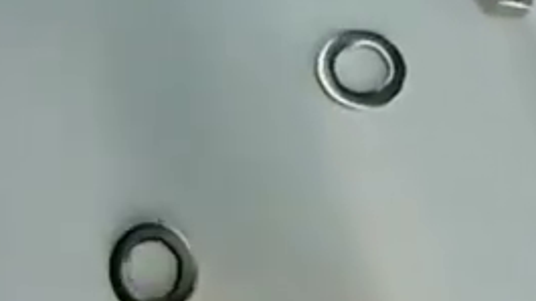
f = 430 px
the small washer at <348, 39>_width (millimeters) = 35
